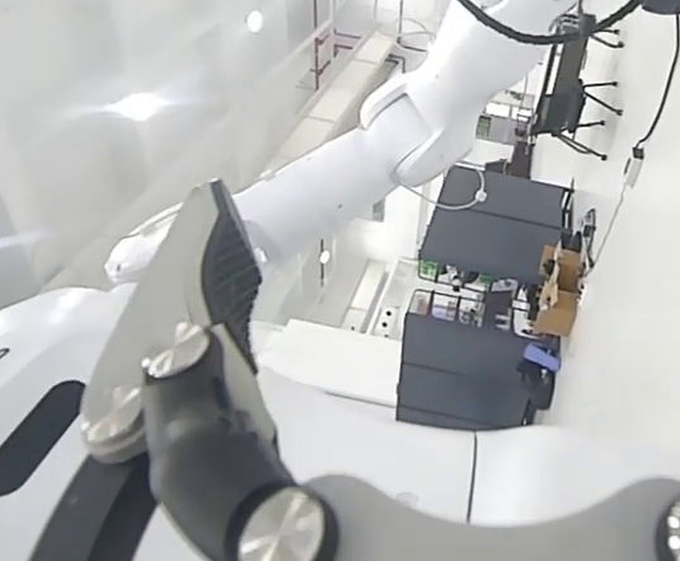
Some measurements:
Prompt: What distance separates the point at [667, 257] from the camera?
Response: about 2.61 m

Prompt: How far back from the point at [76, 393] is the point at [9, 48] along the optical axis?
Response: about 4.10 m

Prompt: What's the length of the vector from the point at [571, 333] to the point at [9, 48]?
Response: about 4.73 m

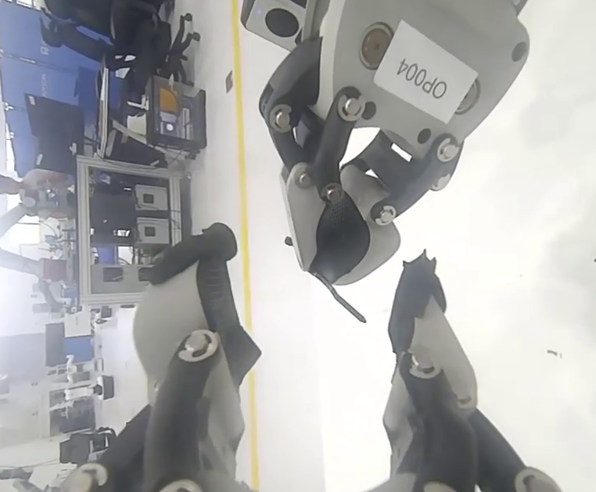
Prompt: What distance separates the point at [317, 159] from the camera?
Response: about 0.15 m

Prompt: How far back from the point at [136, 237] is the point at [26, 403] along the optical axis?
Response: about 1.12 m

Prompt: What's the length of the vector from the point at [68, 111] to the point at [273, 313]?
Response: about 2.19 m

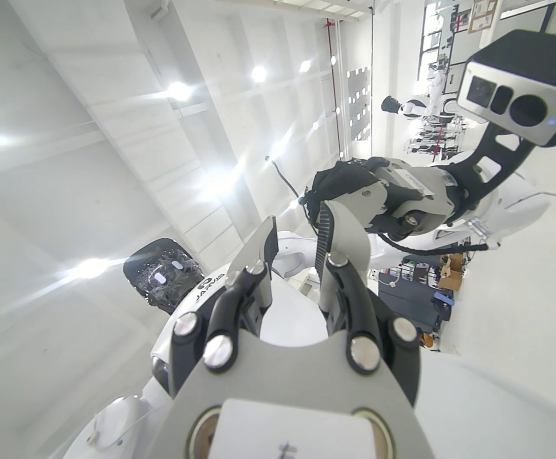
Prompt: What distance separates the point at [158, 41] from the camera?
Response: about 3.44 m

Prompt: How far back from the point at [205, 17] is the point at [381, 66] along the optical axis?
Response: about 1.97 m

Prompt: What's the length of the vector from the point at [521, 333] to the point at [419, 176]?
Response: about 2.54 m

